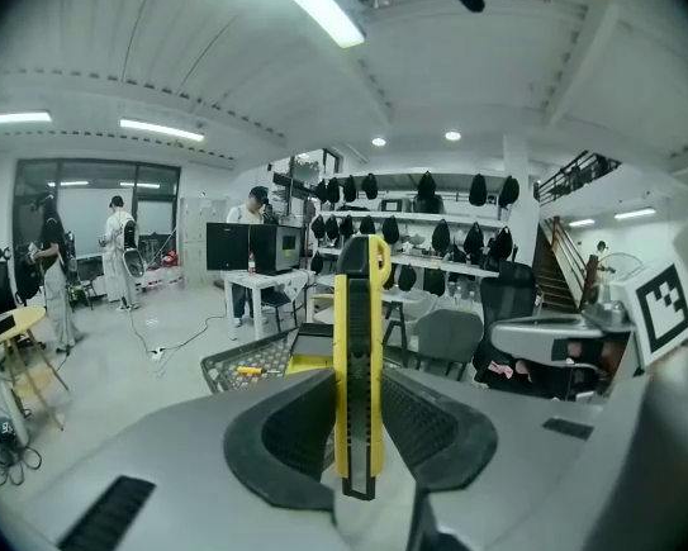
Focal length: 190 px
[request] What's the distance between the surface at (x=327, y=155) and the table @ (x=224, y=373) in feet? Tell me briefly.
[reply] About 27.3 ft apart.
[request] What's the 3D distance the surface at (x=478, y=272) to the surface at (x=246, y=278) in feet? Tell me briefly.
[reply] That's roughly 6.6 ft.
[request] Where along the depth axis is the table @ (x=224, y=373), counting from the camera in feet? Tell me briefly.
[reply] Roughly 2.1 ft.
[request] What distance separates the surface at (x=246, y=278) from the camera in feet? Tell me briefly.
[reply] The camera is 5.5 ft from the surface at (x=246, y=278).
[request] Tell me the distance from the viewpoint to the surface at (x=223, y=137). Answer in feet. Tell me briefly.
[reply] 8.8 ft from the camera.
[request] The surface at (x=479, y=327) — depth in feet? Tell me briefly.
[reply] Somewhere near 3.3 ft.
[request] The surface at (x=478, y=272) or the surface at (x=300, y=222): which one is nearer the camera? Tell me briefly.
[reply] The surface at (x=478, y=272) sits closer.
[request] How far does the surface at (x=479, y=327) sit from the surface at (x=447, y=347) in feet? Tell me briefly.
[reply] That's roughly 0.8 ft.
